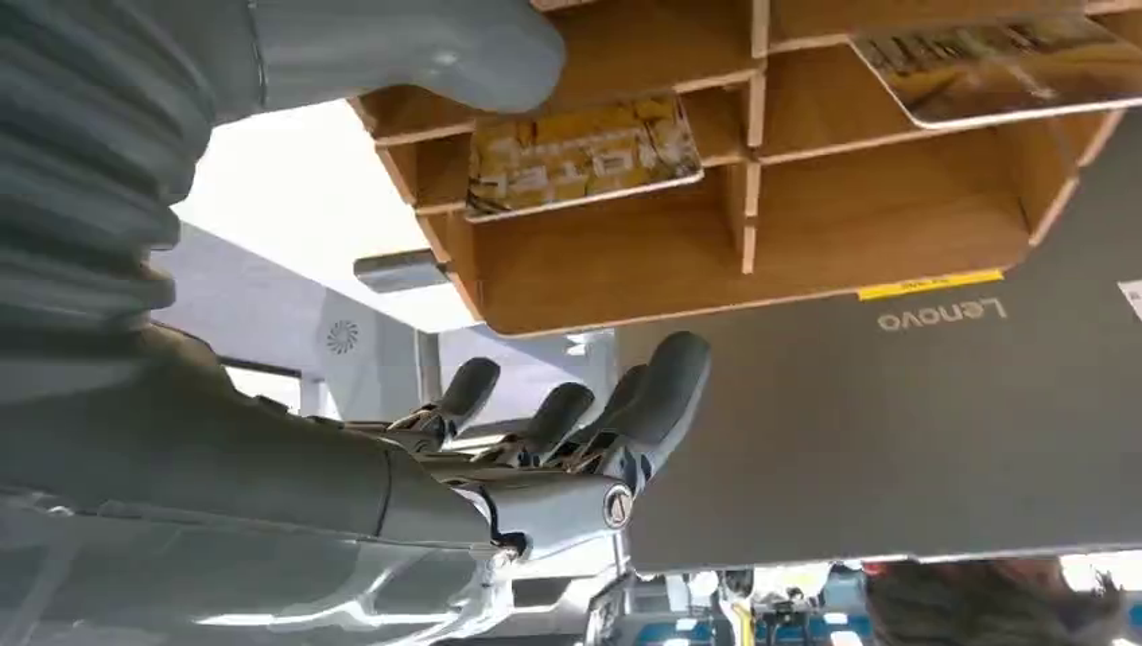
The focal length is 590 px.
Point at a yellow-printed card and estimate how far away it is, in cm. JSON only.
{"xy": [579, 155], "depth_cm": 14.0}
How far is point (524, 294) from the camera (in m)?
0.219
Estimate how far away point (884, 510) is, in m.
0.270
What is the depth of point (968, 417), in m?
0.280
